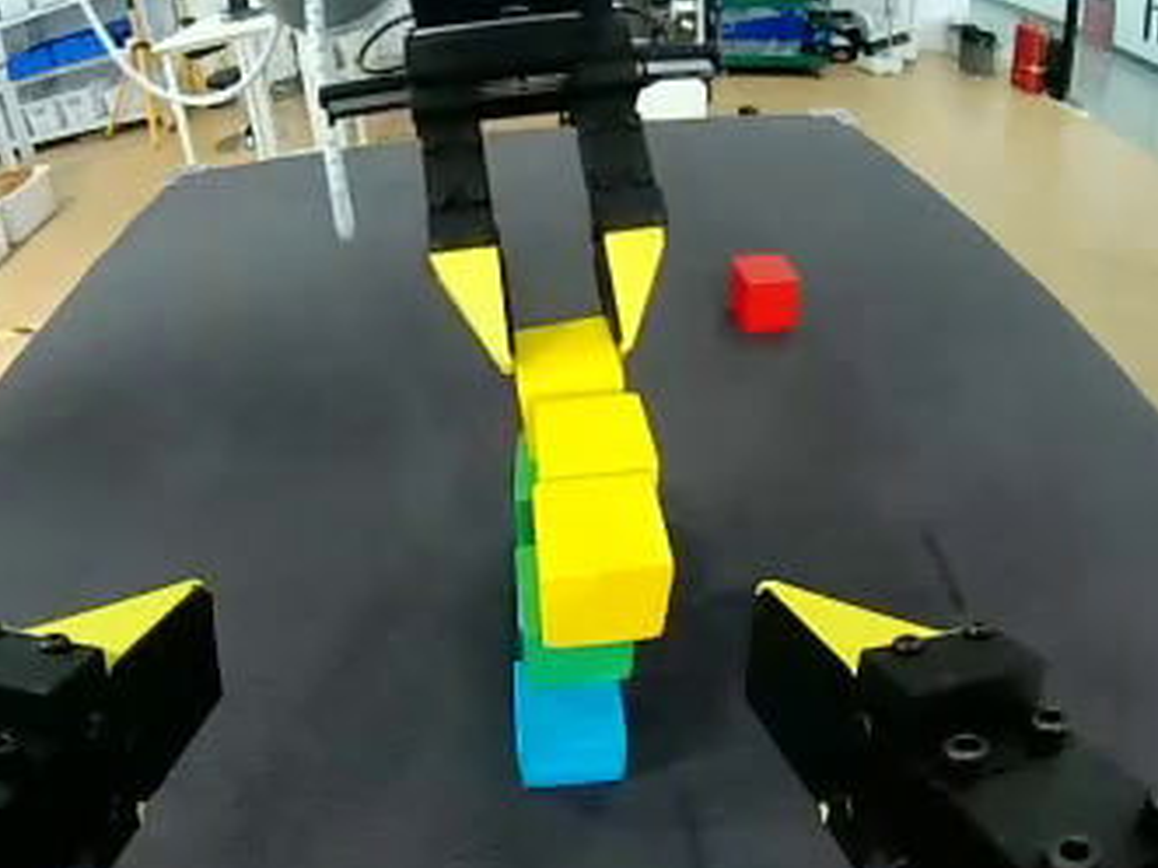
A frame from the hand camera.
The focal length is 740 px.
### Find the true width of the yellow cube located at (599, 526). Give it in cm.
2.9 cm

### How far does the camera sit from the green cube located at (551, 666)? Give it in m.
0.186 m

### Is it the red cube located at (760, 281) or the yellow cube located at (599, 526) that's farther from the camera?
the red cube

